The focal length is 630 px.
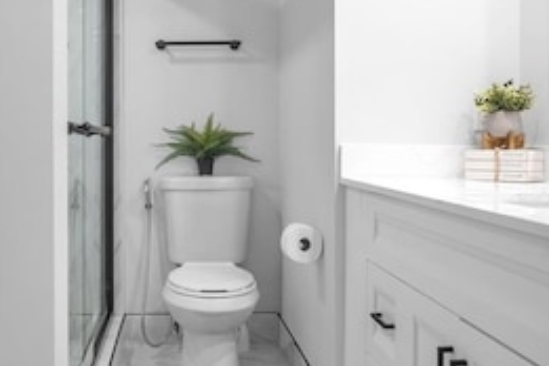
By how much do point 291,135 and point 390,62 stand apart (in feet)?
2.76

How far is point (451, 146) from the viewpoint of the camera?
84.8 inches

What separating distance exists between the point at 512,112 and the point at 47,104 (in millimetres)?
1428

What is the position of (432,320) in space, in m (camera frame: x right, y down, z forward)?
(0.32, 0.29, 1.42)

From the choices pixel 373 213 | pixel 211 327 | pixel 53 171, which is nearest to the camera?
pixel 53 171

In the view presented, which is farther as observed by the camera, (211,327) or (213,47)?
(213,47)

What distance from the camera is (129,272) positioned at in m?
3.16

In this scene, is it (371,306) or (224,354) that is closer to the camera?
(371,306)

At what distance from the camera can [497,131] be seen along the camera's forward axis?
6.69 ft

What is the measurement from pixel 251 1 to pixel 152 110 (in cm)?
76

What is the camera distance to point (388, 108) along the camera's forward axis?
2.11 metres

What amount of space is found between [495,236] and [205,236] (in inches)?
77.2

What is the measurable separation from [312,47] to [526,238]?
1.53m

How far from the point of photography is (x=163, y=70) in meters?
3.13

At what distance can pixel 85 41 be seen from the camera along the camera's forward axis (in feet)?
7.41

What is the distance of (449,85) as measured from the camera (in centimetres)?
215

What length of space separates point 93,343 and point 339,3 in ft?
5.35

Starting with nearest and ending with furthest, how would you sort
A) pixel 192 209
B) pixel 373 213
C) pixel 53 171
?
pixel 53 171 < pixel 373 213 < pixel 192 209

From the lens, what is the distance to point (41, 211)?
127cm

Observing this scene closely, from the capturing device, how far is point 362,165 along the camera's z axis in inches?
81.9

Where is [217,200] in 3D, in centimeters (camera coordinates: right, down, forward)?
(-28, 8, 296)

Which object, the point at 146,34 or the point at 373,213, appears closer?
the point at 373,213

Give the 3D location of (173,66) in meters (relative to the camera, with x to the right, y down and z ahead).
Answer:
(-0.53, -0.60, 3.14)
